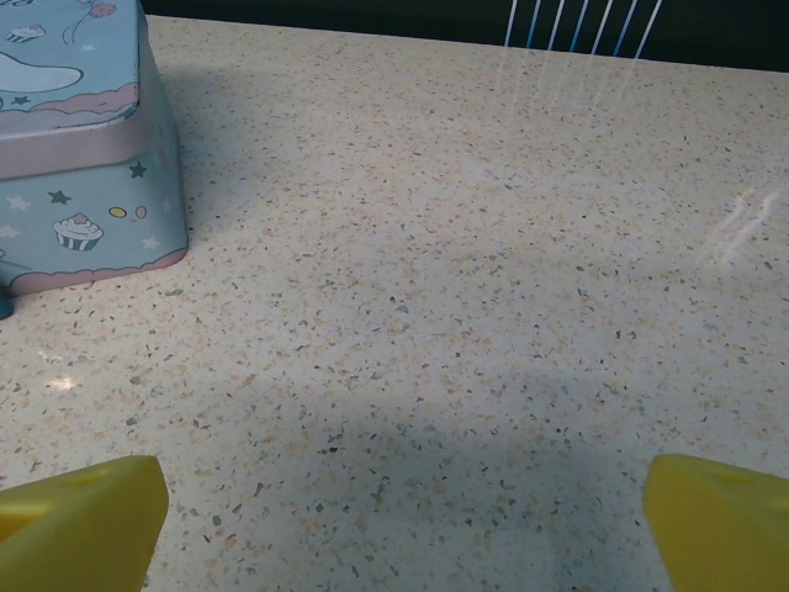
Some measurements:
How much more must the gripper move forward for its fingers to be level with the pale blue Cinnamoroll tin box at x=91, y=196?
About 11.5cm along the axis.
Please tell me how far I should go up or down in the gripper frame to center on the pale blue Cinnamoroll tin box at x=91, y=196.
You'd move 2.7cm up.
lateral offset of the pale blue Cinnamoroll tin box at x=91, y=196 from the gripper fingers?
It's 12.0cm to the left.
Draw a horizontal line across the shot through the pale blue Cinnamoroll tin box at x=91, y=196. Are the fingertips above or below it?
In the shot, the fingertips are below the pale blue Cinnamoroll tin box at x=91, y=196.
